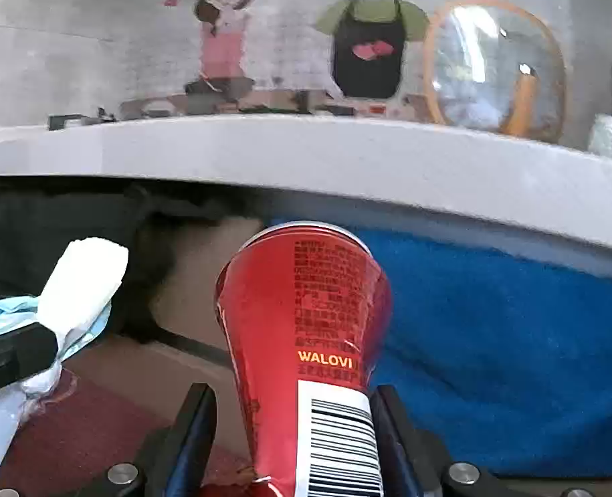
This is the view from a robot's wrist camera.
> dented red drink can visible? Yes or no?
Yes.
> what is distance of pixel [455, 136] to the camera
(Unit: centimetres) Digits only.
23.4
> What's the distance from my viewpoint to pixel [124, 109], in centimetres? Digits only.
112.4
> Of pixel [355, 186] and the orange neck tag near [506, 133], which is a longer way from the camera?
Not visible.
